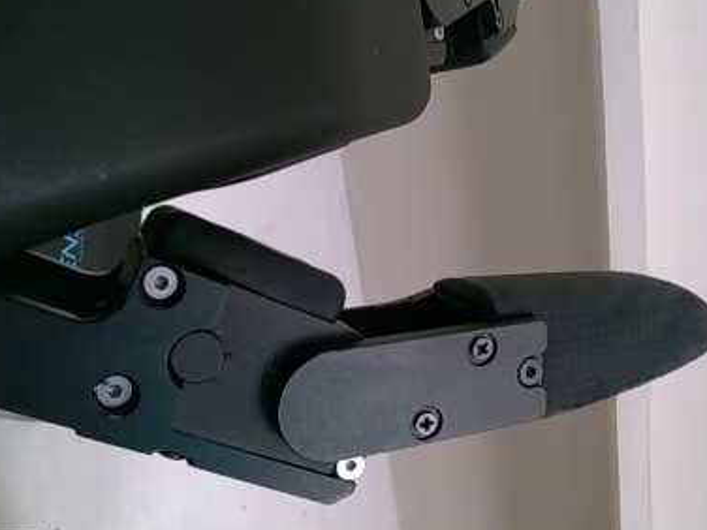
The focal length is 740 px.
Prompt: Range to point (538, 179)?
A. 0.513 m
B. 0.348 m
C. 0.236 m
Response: A. 0.513 m

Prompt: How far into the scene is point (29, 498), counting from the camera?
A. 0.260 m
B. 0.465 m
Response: A. 0.260 m

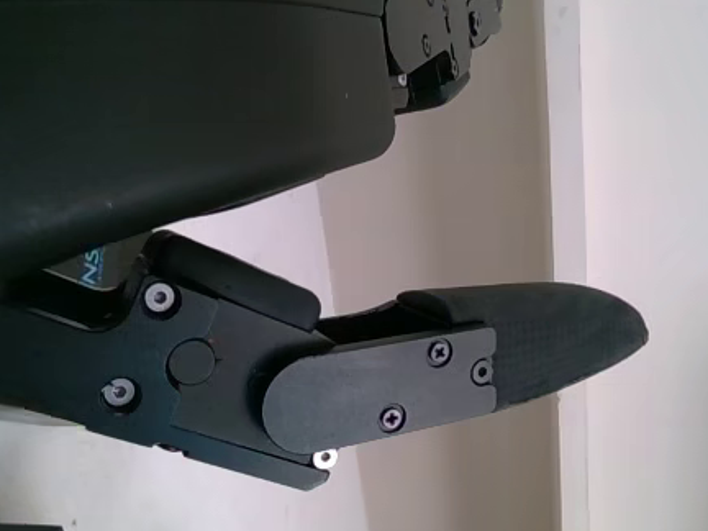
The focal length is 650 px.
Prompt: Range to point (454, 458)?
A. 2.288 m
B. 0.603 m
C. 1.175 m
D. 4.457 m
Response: B. 0.603 m

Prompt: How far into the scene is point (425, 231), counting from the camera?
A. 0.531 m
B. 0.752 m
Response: A. 0.531 m

